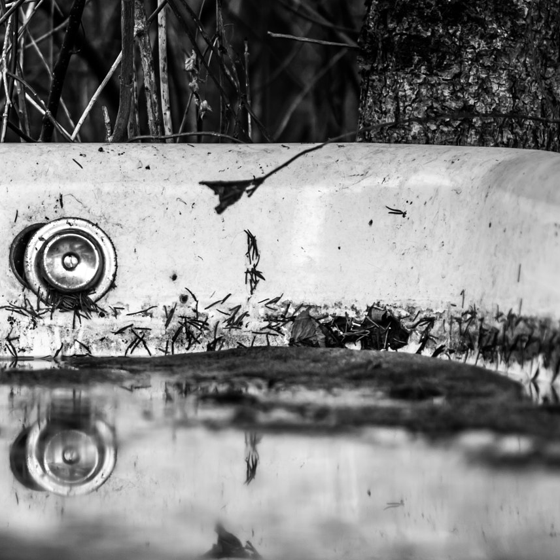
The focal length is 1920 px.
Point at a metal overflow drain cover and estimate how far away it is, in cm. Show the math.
Pixel: (65, 260)
Endpoints: (12, 253), (116, 267)
Span in pixels = √((116 − 12)² + (267 − 253)²) = 105 px
Physical span ≈ 7.0 cm
Depth = focal length × physical span / span in pixels = 1920 × 7.0 / 105 = 128.0 cm
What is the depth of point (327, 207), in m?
1.28
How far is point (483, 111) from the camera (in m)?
1.43
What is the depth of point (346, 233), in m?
1.28
